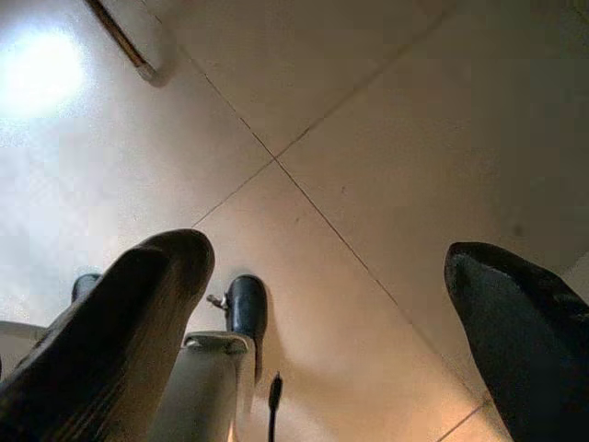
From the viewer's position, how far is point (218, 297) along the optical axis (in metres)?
0.653

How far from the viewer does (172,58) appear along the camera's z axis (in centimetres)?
64.0

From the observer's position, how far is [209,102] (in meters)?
0.646

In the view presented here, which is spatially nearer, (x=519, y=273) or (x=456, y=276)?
(x=519, y=273)

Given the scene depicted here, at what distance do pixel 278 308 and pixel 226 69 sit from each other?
424 millimetres

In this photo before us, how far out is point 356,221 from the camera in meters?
0.652

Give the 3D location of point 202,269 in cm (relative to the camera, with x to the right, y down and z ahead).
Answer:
(-2.4, 1.3, 9.7)

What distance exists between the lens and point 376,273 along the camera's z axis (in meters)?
0.652

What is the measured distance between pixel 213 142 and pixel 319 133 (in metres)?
0.185

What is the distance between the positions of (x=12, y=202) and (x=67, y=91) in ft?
0.717

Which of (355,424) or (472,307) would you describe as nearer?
(472,307)

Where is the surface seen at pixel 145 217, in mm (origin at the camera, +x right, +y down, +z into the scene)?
(-262, 1, 656)

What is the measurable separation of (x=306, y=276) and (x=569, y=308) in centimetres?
59.5

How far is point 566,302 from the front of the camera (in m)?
0.066

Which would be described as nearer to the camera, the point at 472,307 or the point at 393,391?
the point at 472,307

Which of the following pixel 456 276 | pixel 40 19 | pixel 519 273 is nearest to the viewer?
pixel 519 273

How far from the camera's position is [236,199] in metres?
0.654

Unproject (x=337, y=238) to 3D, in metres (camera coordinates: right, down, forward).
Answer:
(0.075, 0.036, 0.653)

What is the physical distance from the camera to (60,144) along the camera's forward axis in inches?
25.71

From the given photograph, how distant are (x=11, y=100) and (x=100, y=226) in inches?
10.66

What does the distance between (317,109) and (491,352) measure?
23.83 inches

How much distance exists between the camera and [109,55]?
64.3cm

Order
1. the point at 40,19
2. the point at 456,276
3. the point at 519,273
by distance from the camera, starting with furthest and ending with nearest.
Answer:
the point at 40,19 → the point at 456,276 → the point at 519,273
